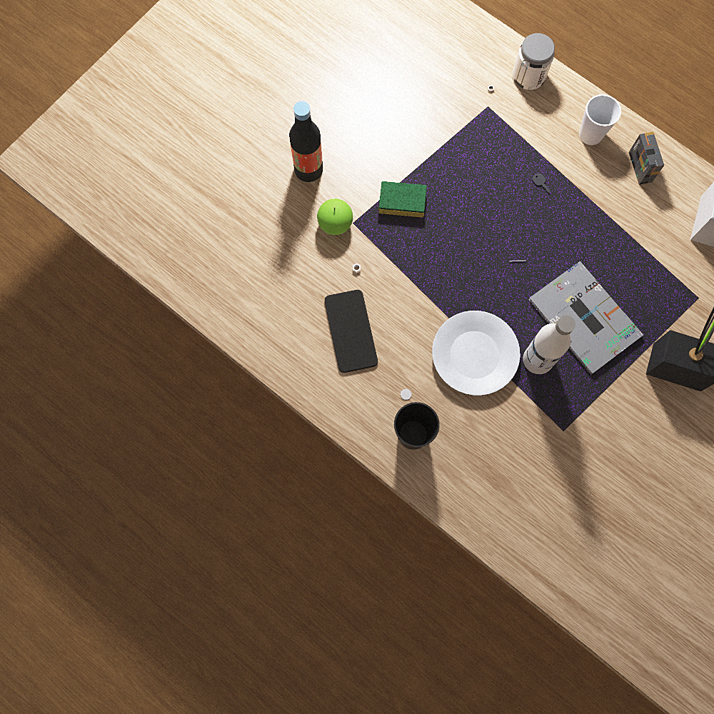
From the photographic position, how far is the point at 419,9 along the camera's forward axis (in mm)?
1864

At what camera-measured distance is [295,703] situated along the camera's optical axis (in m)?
2.057

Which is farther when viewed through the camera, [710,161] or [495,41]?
[710,161]

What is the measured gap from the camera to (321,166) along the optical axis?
1732mm

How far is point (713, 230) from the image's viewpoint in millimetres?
1659

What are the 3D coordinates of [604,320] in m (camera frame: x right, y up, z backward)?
(0.485, 0.072, -1.664)

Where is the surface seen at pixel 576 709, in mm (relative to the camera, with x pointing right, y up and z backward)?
(531, -852, -2054)

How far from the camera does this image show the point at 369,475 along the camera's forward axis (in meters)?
2.201

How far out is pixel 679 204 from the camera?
5.716ft

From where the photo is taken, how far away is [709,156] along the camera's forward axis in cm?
244.1

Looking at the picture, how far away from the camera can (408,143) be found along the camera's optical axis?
1778mm

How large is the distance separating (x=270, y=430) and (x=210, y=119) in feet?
2.707

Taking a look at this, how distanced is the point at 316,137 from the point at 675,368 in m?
0.797

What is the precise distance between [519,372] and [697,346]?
325 millimetres

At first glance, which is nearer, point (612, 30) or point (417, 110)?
point (417, 110)

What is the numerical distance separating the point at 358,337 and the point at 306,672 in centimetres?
92.0

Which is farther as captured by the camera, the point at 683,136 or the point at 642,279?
the point at 683,136

